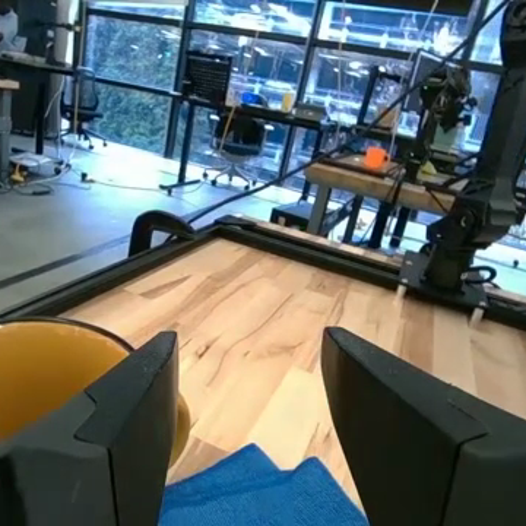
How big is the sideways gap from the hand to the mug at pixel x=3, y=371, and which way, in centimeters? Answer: About 12.8 centimeters to the left.
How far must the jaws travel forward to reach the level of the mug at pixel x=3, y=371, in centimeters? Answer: 14.1 centimeters ahead.
